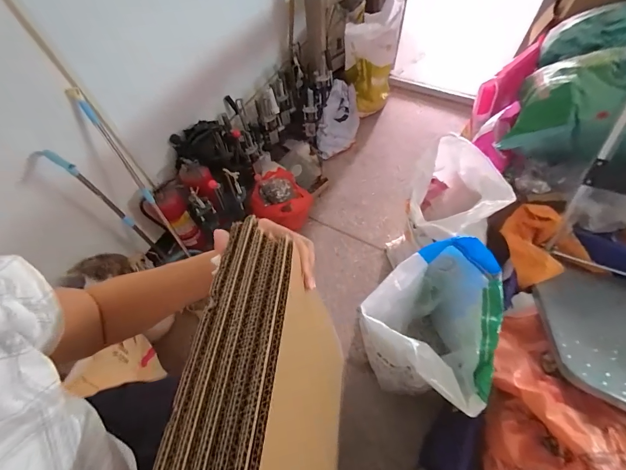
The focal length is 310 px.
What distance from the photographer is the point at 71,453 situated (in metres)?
0.22

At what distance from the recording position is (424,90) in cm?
230.2

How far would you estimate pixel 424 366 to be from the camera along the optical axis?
726mm

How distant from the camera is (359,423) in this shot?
1.33 metres

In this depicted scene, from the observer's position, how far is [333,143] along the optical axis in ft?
6.57

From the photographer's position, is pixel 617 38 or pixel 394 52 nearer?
pixel 617 38

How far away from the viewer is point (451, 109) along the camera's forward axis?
219.9 centimetres

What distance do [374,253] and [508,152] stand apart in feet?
2.41

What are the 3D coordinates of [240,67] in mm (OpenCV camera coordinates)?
(-410, -941, 1765)

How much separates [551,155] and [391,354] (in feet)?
3.48

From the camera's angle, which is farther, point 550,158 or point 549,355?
point 550,158

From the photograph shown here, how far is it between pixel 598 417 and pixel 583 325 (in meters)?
0.28

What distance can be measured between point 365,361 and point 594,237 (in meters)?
1.01

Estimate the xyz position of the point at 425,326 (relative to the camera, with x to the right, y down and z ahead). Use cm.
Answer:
(47.6, 38.9, 133.2)

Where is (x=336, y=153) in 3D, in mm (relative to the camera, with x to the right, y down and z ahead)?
(154, -524, 2027)

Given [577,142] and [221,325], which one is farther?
[577,142]

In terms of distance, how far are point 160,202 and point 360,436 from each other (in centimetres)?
128.2

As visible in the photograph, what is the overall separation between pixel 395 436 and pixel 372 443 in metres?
0.10

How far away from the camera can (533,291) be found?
103.8 cm

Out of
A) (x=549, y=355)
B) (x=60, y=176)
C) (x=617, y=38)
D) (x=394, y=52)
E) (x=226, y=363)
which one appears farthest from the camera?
(x=394, y=52)

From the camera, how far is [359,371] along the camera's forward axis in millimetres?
1383

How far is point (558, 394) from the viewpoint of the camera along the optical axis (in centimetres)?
72.5

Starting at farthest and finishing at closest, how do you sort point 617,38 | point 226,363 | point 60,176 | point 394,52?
point 394,52 → point 617,38 → point 60,176 → point 226,363
